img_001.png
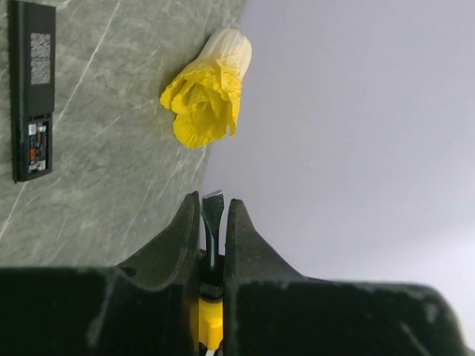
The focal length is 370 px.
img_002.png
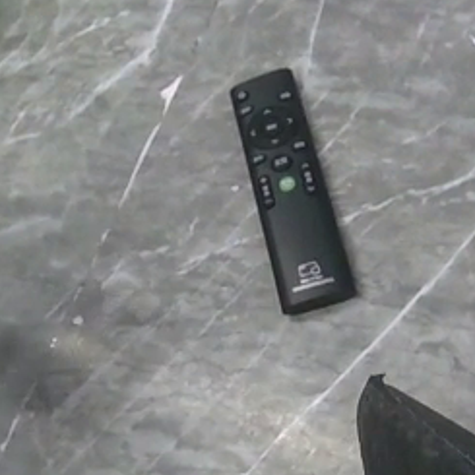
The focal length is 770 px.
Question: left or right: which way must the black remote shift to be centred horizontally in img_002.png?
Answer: left

